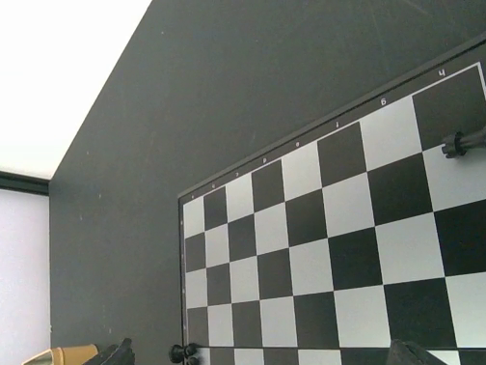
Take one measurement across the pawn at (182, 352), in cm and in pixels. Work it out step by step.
True span ≈ 2.5 cm
Endpoints: (168, 354), (196, 351)
Apparent span = √((196 − 168)² + (354 − 351)²) = 28 px
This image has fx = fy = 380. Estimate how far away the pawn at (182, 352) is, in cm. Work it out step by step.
Depth = focal length × true span / apparent span = 380 × 2.5 / 28 = 33.9 cm
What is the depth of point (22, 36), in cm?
54.9
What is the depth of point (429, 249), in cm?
18.0
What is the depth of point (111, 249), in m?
0.514
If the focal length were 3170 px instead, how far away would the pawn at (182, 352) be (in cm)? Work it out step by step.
Depth = focal length × true span / apparent span = 3170 × 2.5 / 28 = 283.0 cm
